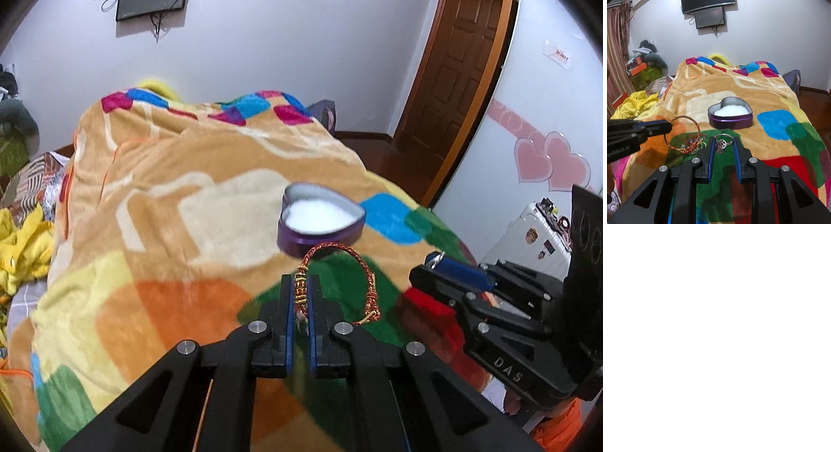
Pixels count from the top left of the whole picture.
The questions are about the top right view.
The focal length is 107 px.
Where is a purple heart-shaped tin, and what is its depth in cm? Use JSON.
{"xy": [730, 117], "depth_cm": 21.1}
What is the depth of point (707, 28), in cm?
110.1
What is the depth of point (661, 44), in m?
1.277
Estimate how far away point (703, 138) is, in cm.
21.5
